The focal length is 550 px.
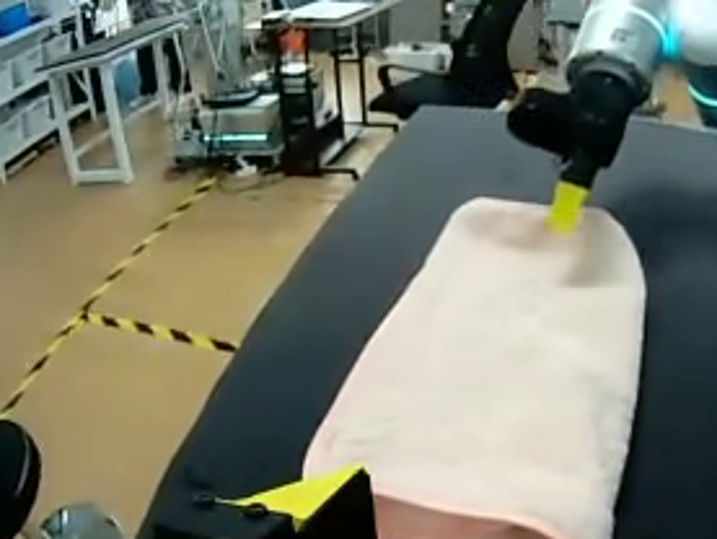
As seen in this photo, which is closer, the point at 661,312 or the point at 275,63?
the point at 661,312

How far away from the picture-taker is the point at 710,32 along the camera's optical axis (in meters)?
0.420

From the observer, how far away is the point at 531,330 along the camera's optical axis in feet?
1.247

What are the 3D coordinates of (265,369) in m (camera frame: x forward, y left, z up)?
(0.427, 0.077, -0.076)

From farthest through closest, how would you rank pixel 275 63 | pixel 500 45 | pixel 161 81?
pixel 161 81 > pixel 275 63 > pixel 500 45

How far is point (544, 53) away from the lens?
11.804 feet

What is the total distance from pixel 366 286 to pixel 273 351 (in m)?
0.107

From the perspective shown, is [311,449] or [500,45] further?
[500,45]

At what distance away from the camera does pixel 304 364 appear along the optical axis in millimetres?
425

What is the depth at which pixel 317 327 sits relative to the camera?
18.07 inches

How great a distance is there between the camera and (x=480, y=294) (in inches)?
16.83

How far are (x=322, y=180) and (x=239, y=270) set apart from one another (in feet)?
2.287

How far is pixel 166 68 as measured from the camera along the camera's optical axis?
11.264 feet

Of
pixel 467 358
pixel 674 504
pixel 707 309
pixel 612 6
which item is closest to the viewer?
pixel 674 504

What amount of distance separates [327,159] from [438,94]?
0.803 meters

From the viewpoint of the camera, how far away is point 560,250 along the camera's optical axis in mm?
449

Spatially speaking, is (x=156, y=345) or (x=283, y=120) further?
(x=283, y=120)

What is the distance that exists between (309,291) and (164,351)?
4.269 ft

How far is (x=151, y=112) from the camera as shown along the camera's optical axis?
12.286ft

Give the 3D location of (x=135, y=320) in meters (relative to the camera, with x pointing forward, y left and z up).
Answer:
(1.789, 0.788, -0.164)

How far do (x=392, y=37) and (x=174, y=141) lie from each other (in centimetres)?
188.0

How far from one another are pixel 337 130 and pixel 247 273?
1.169 m

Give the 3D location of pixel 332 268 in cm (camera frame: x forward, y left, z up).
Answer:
(52.8, 2.5, 0.1)
